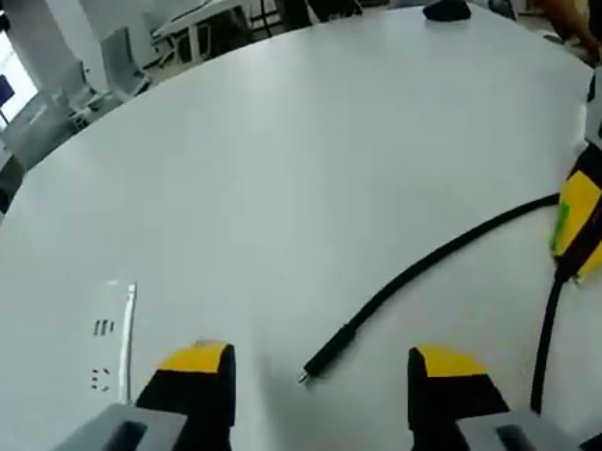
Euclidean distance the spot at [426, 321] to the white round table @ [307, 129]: 7.5in
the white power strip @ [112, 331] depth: 7.2in
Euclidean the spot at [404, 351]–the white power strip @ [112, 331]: 8.0in
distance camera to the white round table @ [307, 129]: 10.0in
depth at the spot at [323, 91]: 11.3in
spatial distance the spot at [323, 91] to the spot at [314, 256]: 7.6in
